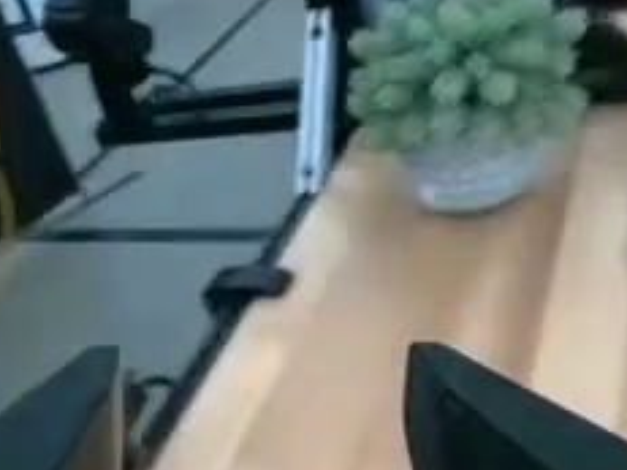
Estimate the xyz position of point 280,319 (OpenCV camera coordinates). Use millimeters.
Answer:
(-23, 53, 564)

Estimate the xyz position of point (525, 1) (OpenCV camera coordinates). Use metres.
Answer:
(0.126, -0.143, 0.562)

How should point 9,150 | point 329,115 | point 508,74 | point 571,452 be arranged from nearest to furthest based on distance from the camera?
point 571,452 < point 508,74 < point 329,115 < point 9,150

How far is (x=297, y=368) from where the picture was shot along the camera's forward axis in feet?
1.700

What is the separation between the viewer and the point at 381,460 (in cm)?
44.5

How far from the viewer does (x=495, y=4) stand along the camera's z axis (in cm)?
56.7

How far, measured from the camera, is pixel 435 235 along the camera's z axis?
60.5 centimetres

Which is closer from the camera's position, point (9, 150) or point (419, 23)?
point (419, 23)

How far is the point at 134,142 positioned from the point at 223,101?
0.318 feet

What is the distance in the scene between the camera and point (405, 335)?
52.2cm

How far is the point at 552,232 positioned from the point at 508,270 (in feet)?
0.152

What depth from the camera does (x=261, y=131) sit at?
815mm

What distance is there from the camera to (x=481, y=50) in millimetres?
554

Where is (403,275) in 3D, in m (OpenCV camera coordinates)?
(0.054, 0.026, 0.574)

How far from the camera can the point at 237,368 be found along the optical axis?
1.741 feet

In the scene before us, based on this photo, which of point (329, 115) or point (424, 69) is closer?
point (424, 69)

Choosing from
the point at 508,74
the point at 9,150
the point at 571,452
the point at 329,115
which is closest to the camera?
the point at 571,452

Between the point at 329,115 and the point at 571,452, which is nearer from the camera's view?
the point at 571,452

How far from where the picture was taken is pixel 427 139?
1.836ft

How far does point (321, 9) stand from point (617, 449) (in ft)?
2.189

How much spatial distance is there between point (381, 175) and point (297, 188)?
6.6 cm

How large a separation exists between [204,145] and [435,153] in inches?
12.69

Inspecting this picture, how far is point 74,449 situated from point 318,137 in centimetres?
63.6
